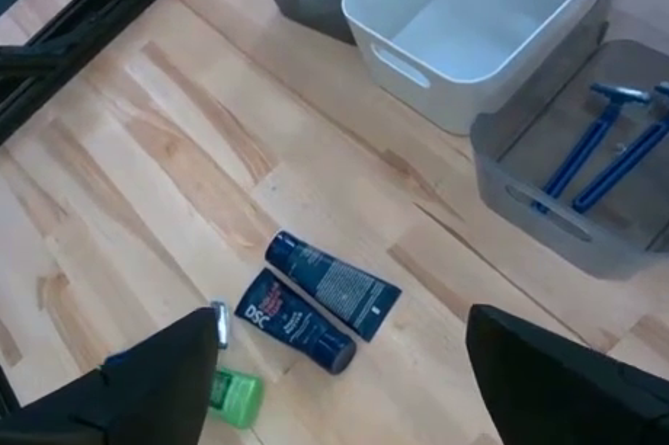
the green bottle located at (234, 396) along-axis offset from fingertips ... 18.3 centimetres.
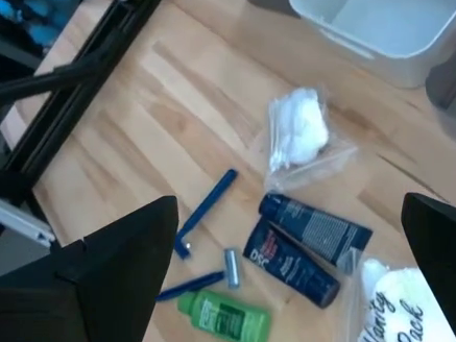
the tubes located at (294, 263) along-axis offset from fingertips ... 16.0 centimetres.
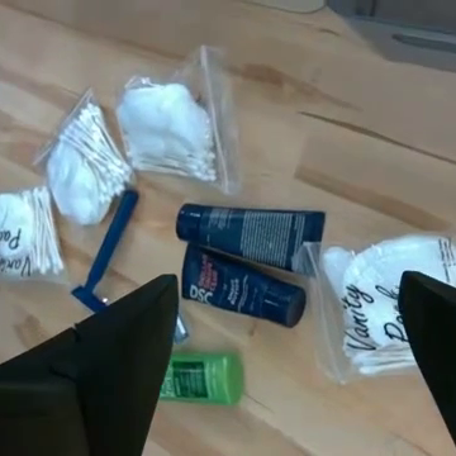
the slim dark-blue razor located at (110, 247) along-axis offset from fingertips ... 22.5 centimetres.
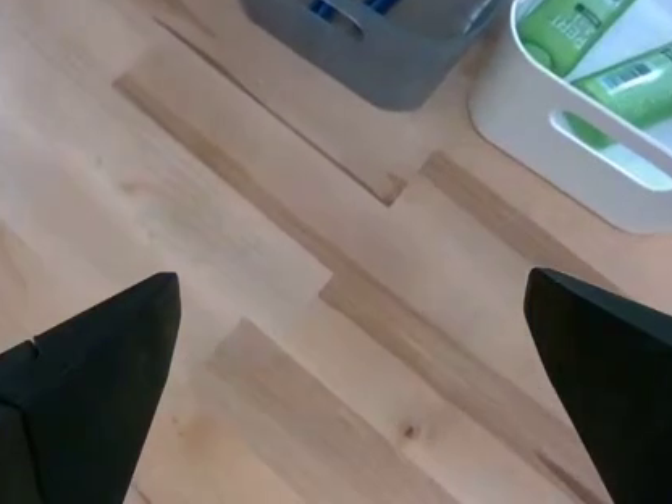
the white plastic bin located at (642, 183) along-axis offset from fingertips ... 12.0 centimetres.
